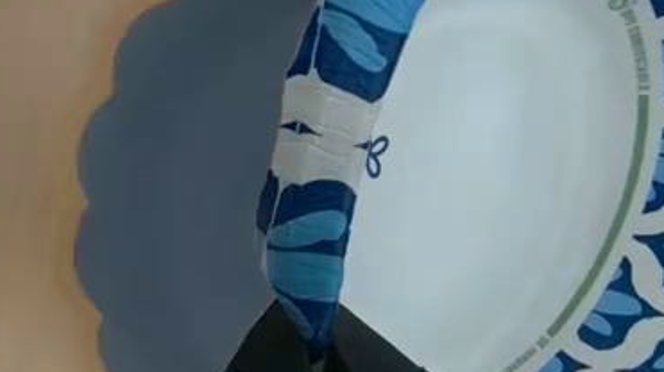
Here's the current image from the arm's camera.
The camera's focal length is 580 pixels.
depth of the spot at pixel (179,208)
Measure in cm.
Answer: 18.2
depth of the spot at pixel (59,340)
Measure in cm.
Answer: 17.5
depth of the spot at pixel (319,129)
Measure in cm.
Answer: 8.8
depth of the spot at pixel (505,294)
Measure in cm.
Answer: 20.5
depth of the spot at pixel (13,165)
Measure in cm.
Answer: 16.6
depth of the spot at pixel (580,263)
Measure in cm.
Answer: 20.4
